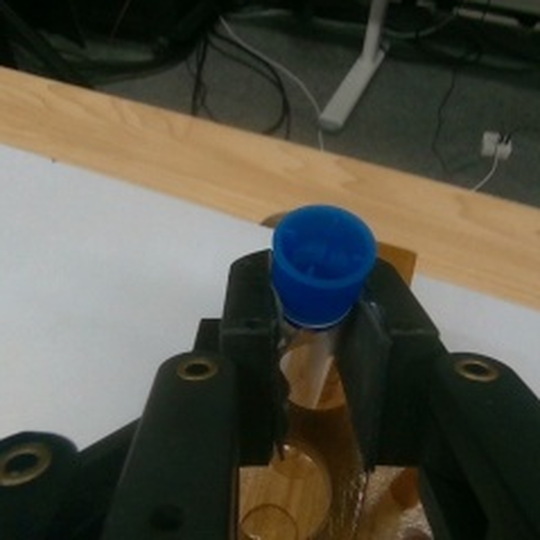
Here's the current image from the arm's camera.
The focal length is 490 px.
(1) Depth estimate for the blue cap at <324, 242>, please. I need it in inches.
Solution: I'd estimate 3.4 inches.
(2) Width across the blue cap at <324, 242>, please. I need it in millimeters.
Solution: Roughly 17 millimeters.
